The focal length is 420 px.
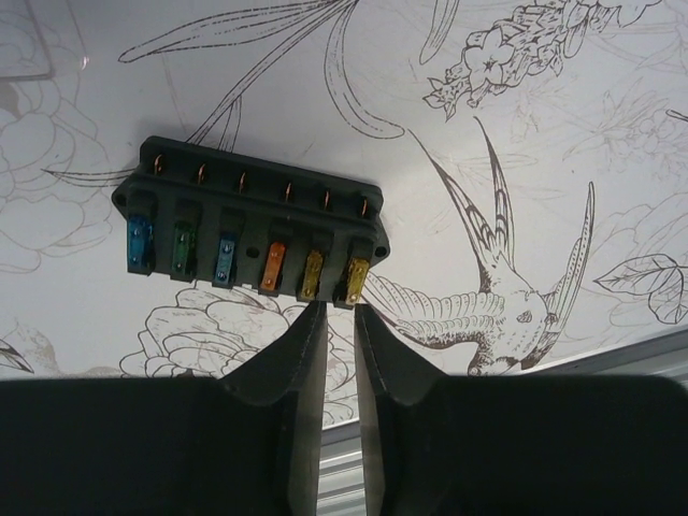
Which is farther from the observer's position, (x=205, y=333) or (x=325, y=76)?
(x=205, y=333)

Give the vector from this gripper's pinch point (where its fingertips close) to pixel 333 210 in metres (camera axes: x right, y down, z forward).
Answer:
(0.002, -0.037, 0.012)

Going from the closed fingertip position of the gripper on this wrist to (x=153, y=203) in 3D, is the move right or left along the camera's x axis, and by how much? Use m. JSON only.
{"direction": "left", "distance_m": 0.060}

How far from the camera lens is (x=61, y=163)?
16.2 cm

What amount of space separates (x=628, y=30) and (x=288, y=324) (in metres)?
0.18

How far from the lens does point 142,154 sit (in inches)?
6.10

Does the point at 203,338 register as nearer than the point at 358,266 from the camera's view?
No

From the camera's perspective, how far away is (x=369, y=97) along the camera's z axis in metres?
0.15

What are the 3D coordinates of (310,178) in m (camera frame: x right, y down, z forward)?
(-0.013, -0.031, 0.164)

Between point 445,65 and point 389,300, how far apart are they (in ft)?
0.36

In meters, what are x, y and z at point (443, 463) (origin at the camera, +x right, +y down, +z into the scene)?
(0.008, 0.017, 0.035)

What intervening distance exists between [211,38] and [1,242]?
0.13 m

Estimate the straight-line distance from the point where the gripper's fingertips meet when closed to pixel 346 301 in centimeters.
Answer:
1.5

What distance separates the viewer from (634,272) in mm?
210

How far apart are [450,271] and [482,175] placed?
0.05m

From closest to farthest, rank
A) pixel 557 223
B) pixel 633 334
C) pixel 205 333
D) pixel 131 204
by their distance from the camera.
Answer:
pixel 131 204 → pixel 557 223 → pixel 205 333 → pixel 633 334

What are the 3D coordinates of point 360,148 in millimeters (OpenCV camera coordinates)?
(6, -44, 166)

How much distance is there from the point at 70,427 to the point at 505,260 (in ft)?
0.64

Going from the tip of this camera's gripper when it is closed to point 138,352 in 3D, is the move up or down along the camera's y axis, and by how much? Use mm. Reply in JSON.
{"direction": "down", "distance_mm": 30}

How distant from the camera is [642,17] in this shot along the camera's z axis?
0.479 feet

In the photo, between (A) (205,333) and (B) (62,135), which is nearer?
(B) (62,135)

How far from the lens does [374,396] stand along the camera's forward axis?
0.225ft

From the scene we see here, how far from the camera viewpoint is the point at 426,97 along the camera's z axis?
0.513ft

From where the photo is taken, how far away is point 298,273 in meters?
0.16

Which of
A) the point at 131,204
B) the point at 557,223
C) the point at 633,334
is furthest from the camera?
the point at 633,334

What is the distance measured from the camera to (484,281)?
8.15 inches

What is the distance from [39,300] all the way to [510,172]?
0.22m
